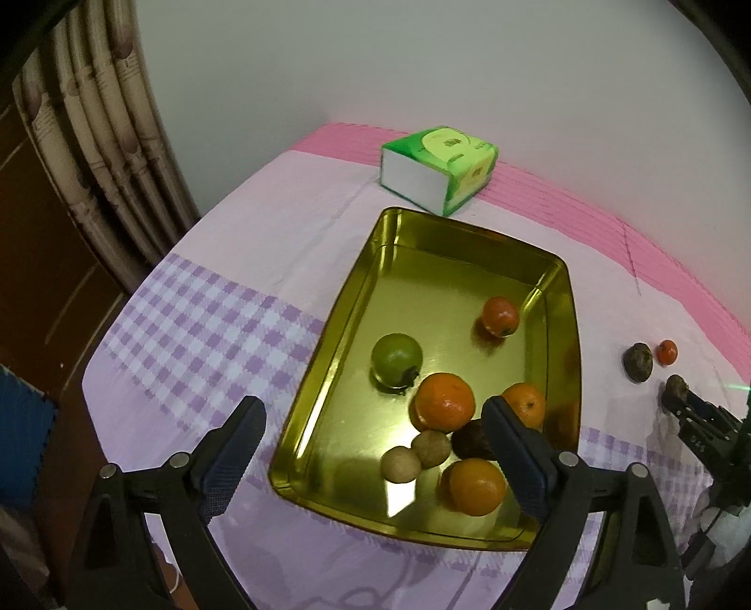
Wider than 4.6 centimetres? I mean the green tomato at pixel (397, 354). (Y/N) N
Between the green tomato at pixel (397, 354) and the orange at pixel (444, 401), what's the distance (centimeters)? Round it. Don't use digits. four centimetres
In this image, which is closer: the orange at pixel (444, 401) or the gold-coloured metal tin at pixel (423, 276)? the orange
